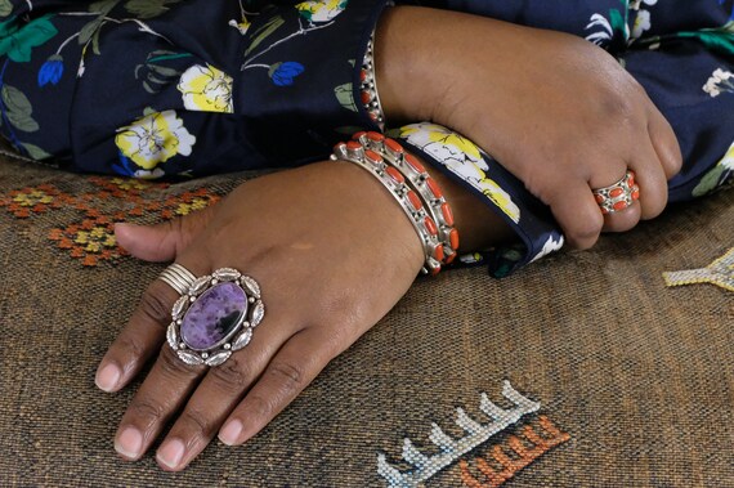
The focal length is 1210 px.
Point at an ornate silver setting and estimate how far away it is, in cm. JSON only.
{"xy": [232, 335], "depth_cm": 50.9}
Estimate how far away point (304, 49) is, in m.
0.599
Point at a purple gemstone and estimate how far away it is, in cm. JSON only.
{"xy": [214, 316], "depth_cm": 51.1}
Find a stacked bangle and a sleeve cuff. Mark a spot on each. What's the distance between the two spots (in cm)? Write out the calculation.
Stacked bangle: pixel (407, 192), depth ≈ 55.4 cm
Sleeve cuff: pixel (489, 193), depth ≈ 56.8 cm
Difference across the image ≈ 3.9 cm
Depth difference = 56.8 - 55.4 = 1.4 cm
Distance = √(difference across the image² + depth difference²) = √(3.9² + 1.4²) = 4.1 cm
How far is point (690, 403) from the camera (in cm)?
52.6
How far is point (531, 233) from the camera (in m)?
0.572
